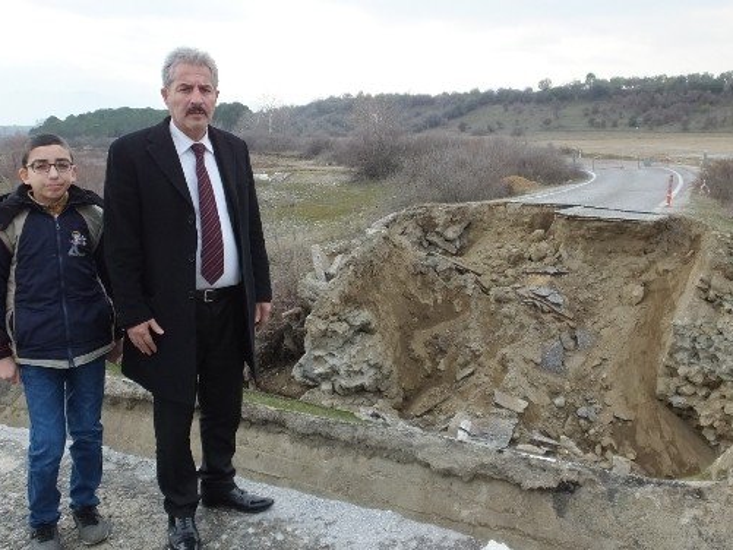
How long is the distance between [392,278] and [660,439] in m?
3.67

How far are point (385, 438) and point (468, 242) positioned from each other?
6.49m

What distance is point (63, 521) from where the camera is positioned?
3.95 meters

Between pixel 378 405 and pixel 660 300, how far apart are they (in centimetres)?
372

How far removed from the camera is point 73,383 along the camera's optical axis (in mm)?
3634

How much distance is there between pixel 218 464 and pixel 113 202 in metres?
1.54

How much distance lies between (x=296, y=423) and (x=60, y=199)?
2.08 metres

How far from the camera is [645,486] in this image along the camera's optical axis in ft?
12.5

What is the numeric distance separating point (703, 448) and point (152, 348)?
6529mm

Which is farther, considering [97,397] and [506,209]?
[506,209]

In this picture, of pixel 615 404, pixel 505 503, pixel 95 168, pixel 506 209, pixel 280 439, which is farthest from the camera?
pixel 95 168

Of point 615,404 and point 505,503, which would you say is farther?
point 615,404

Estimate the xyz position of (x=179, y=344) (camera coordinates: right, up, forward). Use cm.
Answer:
(-88, -33, 339)

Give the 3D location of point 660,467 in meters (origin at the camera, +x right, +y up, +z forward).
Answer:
(3.06, -2.00, 7.40)

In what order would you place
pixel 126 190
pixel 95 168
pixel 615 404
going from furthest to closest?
pixel 95 168 > pixel 615 404 > pixel 126 190

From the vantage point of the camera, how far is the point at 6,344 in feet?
11.3

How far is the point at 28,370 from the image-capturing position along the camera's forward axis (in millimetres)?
3475

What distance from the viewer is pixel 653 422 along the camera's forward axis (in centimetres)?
784

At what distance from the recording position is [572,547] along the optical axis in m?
3.70

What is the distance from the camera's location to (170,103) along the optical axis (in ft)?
10.9

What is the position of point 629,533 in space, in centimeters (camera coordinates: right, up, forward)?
(135, -133, 366)

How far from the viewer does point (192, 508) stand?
3.61 metres

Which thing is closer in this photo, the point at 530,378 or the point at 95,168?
the point at 530,378
